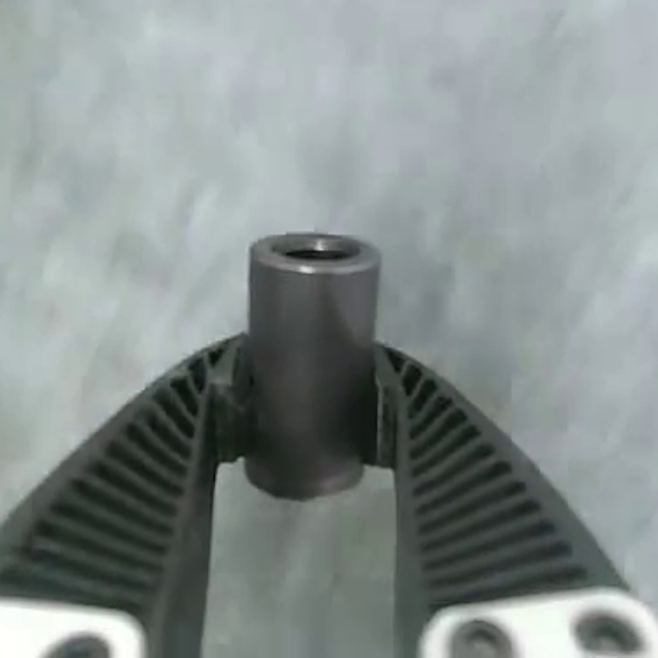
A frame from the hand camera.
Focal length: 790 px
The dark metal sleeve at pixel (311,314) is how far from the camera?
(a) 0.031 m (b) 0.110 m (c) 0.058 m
b
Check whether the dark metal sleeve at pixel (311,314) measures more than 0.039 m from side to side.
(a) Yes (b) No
b
